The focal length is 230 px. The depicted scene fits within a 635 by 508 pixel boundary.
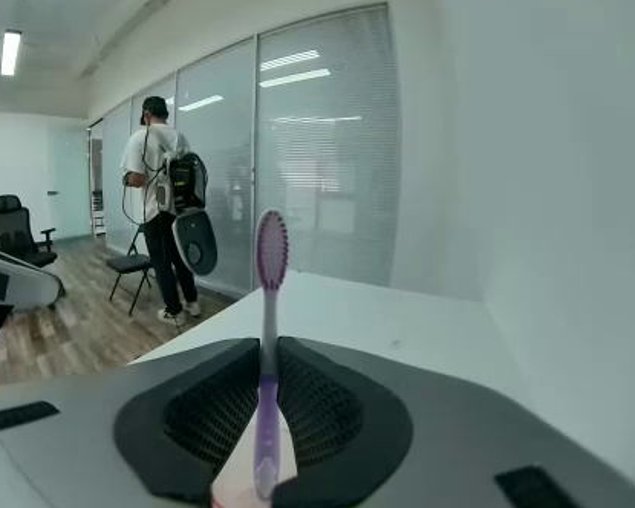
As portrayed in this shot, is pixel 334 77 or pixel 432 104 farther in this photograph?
pixel 334 77

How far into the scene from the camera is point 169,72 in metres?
1.77

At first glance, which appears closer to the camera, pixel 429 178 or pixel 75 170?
pixel 429 178

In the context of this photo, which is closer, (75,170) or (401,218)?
(401,218)

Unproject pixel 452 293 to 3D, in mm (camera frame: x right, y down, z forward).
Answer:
(833, 251, 1386)

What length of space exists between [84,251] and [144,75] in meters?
2.95

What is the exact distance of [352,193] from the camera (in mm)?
1550

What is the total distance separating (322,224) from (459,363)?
1377mm

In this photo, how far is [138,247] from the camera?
261.5 centimetres

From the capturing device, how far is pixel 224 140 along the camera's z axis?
1.78 metres

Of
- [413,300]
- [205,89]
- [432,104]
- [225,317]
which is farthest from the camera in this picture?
[205,89]

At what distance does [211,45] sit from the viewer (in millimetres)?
1557

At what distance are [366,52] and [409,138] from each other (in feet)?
2.27

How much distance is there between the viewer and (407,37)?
1.12 meters

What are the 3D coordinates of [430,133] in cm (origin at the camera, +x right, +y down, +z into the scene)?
(71.5, -70.0, 126.2)

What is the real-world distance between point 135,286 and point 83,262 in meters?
1.42

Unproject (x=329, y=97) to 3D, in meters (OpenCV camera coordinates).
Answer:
(0.125, -1.097, 1.425)

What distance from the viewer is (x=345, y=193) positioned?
1.57 meters

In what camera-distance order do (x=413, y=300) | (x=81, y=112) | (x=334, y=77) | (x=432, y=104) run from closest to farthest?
(x=413, y=300)
(x=432, y=104)
(x=334, y=77)
(x=81, y=112)

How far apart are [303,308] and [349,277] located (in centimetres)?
118.5

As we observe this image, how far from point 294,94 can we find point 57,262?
3.82 metres

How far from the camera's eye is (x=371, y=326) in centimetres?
49.1

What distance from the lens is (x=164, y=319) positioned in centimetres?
156.3
